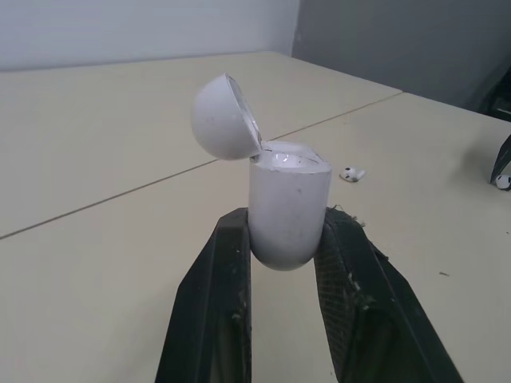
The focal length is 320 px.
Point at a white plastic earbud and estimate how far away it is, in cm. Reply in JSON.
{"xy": [352, 175], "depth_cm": 31.7}
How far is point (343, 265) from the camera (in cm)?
6.6
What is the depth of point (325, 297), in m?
0.08
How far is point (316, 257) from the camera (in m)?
0.09
